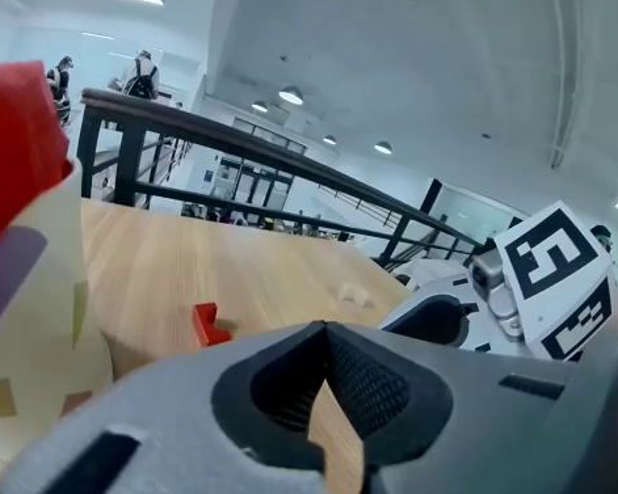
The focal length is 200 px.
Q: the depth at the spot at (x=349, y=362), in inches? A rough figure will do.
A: 3in
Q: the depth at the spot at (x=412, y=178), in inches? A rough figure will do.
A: 225in
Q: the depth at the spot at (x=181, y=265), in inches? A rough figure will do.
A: 13in
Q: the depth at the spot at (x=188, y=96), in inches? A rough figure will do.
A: 131in
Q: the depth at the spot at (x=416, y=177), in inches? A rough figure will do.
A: 222in
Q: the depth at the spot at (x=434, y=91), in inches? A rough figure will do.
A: 104in
